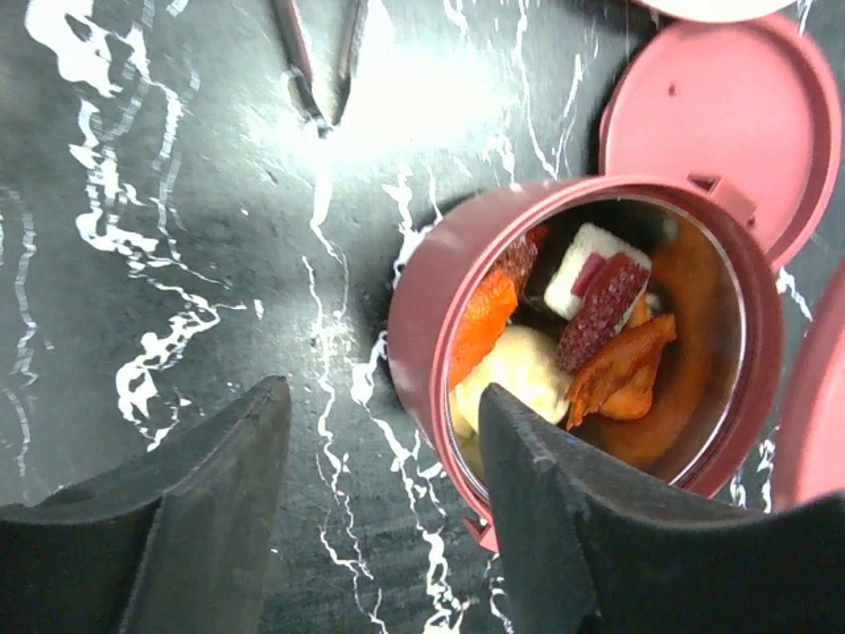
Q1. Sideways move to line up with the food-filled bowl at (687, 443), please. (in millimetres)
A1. To line the gripper up with the food-filled bowl at (687, 443), it needs to move 128mm to the right.

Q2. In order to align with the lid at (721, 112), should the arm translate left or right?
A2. With the gripper as reference, the lid at (721, 112) sits to the right.

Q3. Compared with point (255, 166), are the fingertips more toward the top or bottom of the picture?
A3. The fingertips are nearer the bottom of the picture than point (255, 166).

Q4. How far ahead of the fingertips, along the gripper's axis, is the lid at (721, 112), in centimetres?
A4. The axial distance from the jaws to the lid at (721, 112) is 19.5cm.

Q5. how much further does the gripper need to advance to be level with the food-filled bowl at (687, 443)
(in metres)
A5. The approach depth from the fingertips to the food-filled bowl at (687, 443) is about 0.033m.

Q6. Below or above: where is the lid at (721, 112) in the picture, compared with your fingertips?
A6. The lid at (721, 112) appears above the fingertips in the picture.

